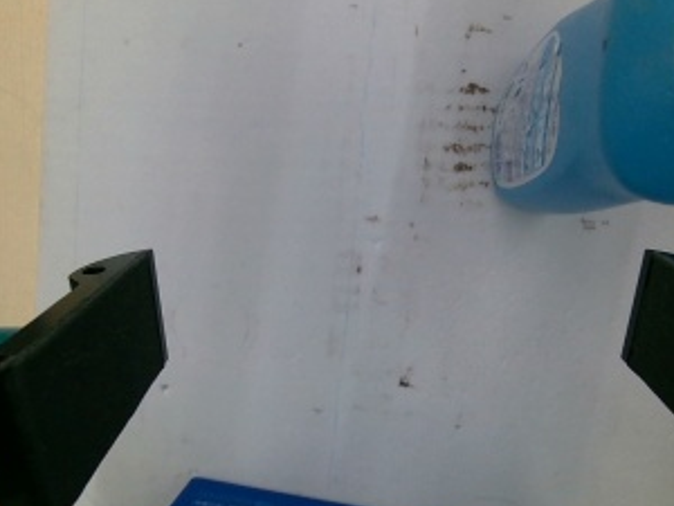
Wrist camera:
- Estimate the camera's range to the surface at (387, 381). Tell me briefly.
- Estimated at 11.9 inches.
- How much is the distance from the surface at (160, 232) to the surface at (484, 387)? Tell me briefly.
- That's roughly 8.8 inches.
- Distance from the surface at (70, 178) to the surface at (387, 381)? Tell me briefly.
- 9.4 inches or so.
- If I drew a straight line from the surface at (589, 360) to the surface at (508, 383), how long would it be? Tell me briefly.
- Just about 2.0 inches.
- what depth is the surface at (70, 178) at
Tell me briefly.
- It's roughly 12.4 inches from the lens.
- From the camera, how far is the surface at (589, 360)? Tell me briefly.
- Maybe 11.3 inches.
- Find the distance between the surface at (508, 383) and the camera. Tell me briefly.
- It's 11.6 inches away.
